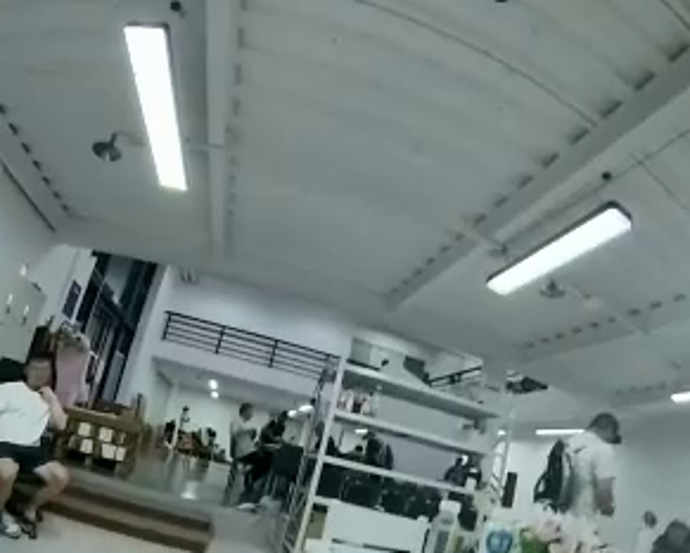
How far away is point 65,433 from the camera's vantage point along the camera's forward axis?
9.091 ft

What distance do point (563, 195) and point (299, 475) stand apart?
3118 mm

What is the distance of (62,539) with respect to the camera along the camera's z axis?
1382mm

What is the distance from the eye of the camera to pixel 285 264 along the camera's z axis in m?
3.924

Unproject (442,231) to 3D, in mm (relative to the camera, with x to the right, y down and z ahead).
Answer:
(776, -376, 3042)

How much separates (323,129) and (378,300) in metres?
2.174

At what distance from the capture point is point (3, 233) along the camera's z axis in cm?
246.5

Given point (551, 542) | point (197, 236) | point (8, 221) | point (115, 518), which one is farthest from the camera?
point (197, 236)

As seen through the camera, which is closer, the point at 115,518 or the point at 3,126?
the point at 115,518

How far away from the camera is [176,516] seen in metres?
2.355

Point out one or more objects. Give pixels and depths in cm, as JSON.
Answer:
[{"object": "seated person", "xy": [8, 433], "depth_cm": 144.5}]

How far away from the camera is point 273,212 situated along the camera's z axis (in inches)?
125.12

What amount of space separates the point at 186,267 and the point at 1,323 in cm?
190.7

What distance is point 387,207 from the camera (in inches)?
114.00

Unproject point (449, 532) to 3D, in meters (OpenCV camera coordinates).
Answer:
(0.234, 0.481, 0.588)

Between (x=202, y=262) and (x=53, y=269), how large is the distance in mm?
1814

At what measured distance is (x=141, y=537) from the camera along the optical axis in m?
1.902
